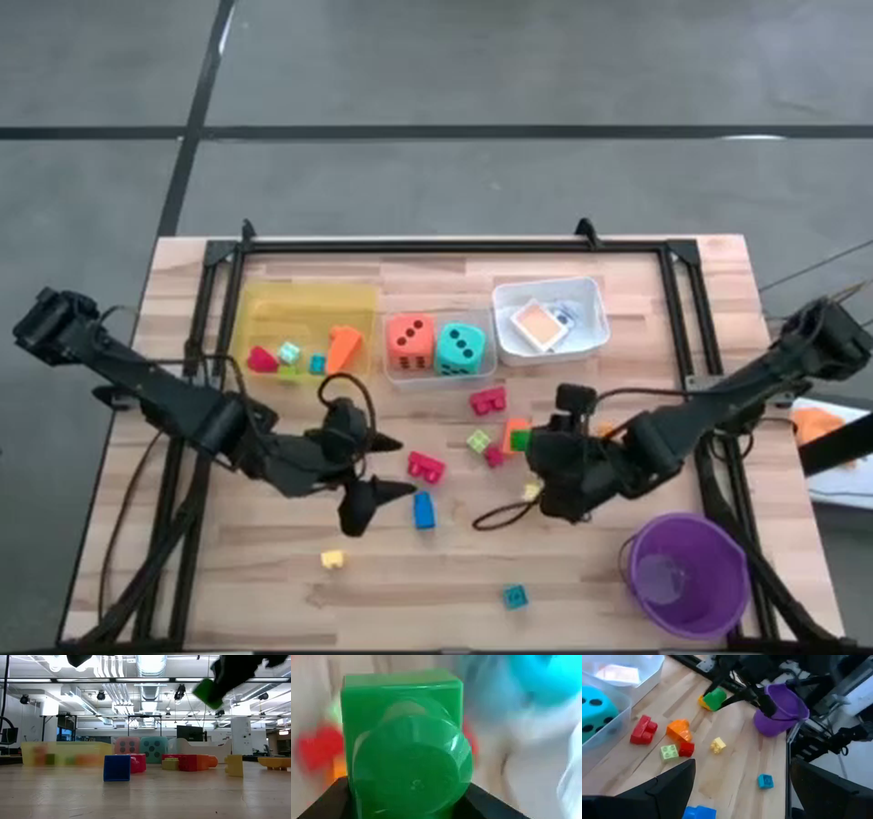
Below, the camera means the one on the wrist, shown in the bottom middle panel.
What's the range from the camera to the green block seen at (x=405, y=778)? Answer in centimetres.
7.3 cm
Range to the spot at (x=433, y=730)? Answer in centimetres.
7.1 cm
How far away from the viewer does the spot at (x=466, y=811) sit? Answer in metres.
0.086 m
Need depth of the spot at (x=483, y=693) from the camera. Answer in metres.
0.279 m
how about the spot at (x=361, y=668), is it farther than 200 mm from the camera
yes
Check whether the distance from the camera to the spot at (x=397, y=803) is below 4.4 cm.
no
